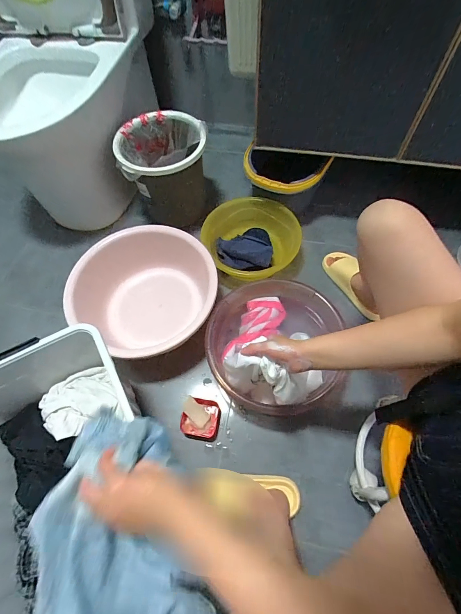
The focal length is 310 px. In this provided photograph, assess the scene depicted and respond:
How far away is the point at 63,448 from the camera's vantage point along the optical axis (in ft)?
1.831

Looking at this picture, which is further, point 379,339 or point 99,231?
point 99,231

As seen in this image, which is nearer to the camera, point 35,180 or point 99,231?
point 35,180

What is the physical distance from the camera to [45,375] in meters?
0.637

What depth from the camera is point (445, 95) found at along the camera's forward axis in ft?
2.140

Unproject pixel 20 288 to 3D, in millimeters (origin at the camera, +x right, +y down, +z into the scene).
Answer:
(-655, -58, 956)

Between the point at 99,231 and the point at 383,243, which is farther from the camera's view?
the point at 99,231

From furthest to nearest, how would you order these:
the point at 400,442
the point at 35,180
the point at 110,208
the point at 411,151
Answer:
the point at 110,208, the point at 35,180, the point at 411,151, the point at 400,442

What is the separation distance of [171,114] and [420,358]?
36.36 inches

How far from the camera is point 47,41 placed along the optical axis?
0.875 meters

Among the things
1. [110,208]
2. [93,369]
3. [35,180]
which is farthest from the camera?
[110,208]

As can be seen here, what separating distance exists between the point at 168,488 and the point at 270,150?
2.801 feet

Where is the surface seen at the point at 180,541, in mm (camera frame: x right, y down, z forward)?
(-51, 242, 316)

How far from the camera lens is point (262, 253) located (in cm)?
93.8

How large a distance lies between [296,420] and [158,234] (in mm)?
619

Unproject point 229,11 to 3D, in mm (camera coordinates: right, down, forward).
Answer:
(-2, -625, 649)

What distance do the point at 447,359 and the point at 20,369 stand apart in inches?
28.24

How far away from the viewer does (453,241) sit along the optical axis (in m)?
1.012

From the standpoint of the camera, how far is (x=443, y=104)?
2.205ft

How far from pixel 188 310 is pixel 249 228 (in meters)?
0.337

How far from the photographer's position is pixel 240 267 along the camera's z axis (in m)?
0.910

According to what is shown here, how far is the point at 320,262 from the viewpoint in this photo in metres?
0.992

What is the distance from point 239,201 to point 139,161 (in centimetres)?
33.2
